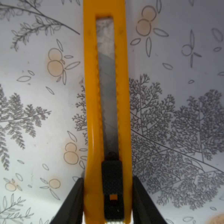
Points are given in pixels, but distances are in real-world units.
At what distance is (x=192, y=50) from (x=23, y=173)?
143 millimetres

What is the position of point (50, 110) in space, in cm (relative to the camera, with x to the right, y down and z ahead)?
(-4.2, -0.1, 8.4)

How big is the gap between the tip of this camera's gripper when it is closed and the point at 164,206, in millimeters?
51

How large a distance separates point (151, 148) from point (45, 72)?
0.089m

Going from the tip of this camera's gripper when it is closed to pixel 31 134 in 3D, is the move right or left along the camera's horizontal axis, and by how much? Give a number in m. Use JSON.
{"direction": "left", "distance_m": 0.054}

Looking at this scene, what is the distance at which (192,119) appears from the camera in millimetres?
93

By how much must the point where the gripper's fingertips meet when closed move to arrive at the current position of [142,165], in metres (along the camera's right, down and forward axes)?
(0.027, -0.013, 0.001)

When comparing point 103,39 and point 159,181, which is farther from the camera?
point 159,181

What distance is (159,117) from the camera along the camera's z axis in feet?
0.297

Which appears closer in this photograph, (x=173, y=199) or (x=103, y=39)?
(x=103, y=39)

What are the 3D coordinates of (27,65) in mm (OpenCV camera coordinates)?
(-54, -28, 78)

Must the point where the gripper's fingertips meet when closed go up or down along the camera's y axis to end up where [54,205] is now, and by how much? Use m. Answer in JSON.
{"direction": "down", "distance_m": 0.017}

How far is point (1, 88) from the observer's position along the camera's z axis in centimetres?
8.0

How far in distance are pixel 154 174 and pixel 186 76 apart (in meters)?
0.070

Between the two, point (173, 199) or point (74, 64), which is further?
point (173, 199)

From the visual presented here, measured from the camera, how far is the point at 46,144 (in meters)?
0.088

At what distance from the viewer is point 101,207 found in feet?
0.272

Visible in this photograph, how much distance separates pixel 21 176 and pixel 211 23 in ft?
0.534

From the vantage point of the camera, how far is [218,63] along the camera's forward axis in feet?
0.286

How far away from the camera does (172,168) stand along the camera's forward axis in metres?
0.098

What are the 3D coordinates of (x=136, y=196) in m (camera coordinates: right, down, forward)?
(0.014, 0.047, 0.076)

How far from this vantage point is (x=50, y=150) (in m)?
0.089

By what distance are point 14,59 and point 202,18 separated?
0.398 feet

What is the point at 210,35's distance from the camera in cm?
8.4

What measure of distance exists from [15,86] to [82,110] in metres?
0.047
